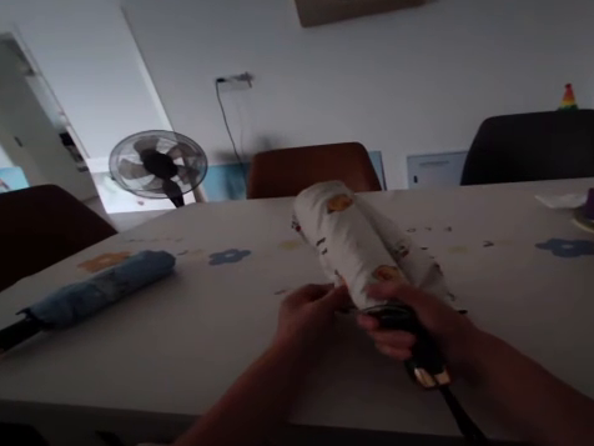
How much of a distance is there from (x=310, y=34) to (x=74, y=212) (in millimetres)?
1380

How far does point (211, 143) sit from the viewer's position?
2.179 meters

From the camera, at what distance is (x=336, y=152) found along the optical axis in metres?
1.229

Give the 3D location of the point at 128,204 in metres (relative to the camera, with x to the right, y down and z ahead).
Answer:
(-1.936, -0.273, 4.783)

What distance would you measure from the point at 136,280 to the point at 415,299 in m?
0.465

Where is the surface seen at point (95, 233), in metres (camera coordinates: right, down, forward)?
(-0.609, 0.047, 1.257)

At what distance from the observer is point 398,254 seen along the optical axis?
36.8 cm

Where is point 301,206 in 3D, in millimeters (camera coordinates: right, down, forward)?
(8, -23, 425)

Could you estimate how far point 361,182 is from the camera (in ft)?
3.952

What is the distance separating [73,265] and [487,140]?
139.3 cm

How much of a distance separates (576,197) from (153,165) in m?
1.777

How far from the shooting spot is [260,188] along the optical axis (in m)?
1.273

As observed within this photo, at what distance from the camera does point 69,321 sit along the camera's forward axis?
53.8 cm

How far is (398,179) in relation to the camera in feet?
6.331

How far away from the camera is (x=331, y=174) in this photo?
1217 mm

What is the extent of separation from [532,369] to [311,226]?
0.253 m

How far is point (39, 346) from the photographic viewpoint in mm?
500
